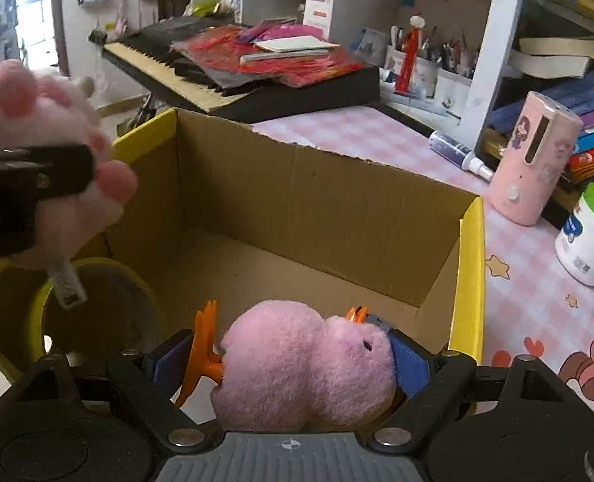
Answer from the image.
Prompt: For this image, is the cardboard box at (x=301, y=184) less than 10 cm away from the camera? True or false?
Response: False

Prompt: Estimate depth: the purple-pink plush duck at (x=306, y=367). Reply in plain English.
Response: The photo places the purple-pink plush duck at (x=306, y=367) at a depth of 10.9 cm.

Prompt: What's the camera depth reading for the pink checked tablecloth at (x=536, y=297)? Reply in plain English.
Response: The pink checked tablecloth at (x=536, y=297) sits 31.0 cm from the camera.

Prompt: Give me the range from the camera to pixel (x=449, y=207). Reply in plain English.
Response: The scene depth at pixel (x=449, y=207) is 21.6 cm.

